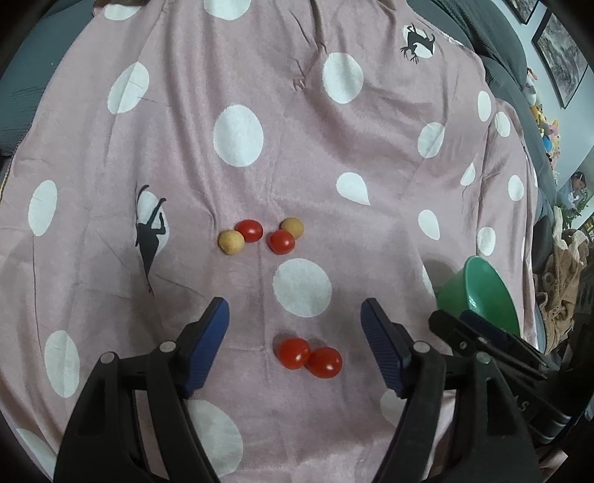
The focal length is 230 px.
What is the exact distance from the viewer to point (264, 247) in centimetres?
25.8

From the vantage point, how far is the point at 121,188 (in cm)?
18.3

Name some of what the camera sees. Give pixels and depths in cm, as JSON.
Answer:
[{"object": "pink dotted blanket", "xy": [260, 74], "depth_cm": 21.7}]

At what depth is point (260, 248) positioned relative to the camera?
0.838 ft

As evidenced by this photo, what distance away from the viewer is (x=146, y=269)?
0.515 ft

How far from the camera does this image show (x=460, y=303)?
218mm

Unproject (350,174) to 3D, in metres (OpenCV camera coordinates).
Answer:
(0.084, -0.108, 0.343)

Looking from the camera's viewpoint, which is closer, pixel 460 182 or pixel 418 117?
pixel 418 117

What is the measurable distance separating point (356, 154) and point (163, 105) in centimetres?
27.3

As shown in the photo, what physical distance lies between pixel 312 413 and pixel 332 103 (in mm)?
348

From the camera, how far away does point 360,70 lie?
22.8 centimetres

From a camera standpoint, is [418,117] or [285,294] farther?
[418,117]

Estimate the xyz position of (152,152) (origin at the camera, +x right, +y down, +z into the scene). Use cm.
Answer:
(-14.5, -9.1, 18.1)

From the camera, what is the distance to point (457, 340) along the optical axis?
0.362 feet

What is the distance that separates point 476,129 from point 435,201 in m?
0.19

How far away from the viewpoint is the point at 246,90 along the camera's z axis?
0.22m

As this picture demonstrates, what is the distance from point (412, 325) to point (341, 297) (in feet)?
0.35

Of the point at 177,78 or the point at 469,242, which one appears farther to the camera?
the point at 469,242
